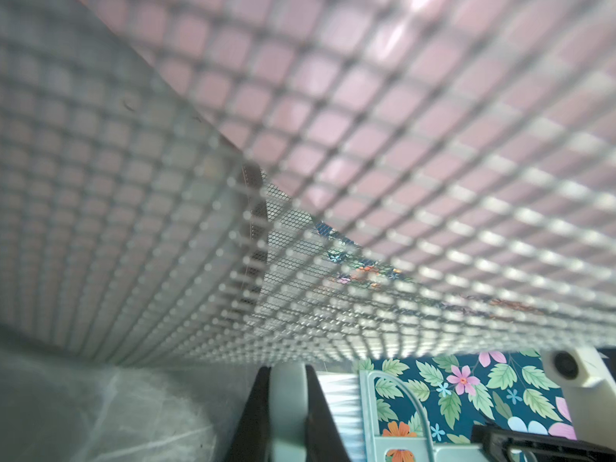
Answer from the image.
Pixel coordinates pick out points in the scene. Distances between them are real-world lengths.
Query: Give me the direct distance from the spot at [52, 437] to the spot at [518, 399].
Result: 866 mm
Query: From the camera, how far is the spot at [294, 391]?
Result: Roughly 73 mm from the viewpoint.
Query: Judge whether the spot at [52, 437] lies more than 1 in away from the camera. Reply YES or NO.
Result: YES.
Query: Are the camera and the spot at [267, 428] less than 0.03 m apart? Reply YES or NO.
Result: NO.
